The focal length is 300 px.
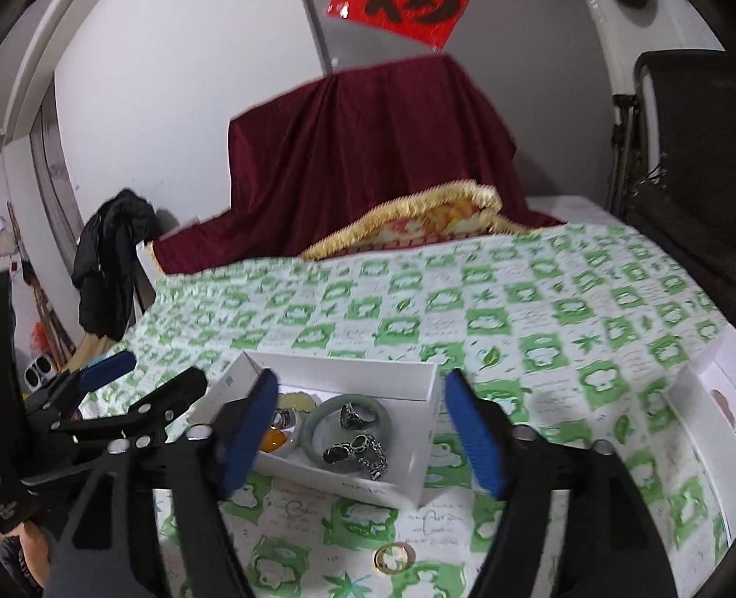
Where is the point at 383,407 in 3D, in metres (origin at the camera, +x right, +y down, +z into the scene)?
(0.012, 0.083, 0.216)

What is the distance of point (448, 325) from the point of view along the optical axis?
0.941ft

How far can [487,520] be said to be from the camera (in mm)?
129

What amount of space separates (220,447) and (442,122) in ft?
1.421

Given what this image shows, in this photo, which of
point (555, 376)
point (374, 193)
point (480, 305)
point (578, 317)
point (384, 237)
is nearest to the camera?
point (555, 376)

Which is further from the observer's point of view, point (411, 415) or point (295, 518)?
point (411, 415)

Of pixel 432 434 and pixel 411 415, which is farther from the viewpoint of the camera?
pixel 411 415

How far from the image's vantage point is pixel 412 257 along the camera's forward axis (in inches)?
17.15

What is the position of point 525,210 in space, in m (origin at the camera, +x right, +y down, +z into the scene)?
(0.251, -0.140, 0.409)

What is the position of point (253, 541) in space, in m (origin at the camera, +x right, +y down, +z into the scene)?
(-0.077, 0.167, 0.140)

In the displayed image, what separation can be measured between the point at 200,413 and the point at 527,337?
297 mm

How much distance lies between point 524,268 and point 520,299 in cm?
6.9

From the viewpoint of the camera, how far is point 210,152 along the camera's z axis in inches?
30.12

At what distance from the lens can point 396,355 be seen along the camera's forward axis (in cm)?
27.3

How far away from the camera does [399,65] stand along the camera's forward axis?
0.324 m

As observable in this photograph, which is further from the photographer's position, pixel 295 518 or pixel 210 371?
pixel 210 371

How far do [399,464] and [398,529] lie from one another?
49 mm

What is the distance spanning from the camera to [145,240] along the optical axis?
82.2 centimetres

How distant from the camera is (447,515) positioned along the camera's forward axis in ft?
0.461

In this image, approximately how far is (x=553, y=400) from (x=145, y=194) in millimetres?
1346

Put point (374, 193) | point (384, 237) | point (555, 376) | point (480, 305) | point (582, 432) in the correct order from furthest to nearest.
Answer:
point (384, 237) > point (374, 193) > point (480, 305) > point (555, 376) > point (582, 432)

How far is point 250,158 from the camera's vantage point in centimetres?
42.5

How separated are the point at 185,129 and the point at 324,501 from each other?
3.507 feet
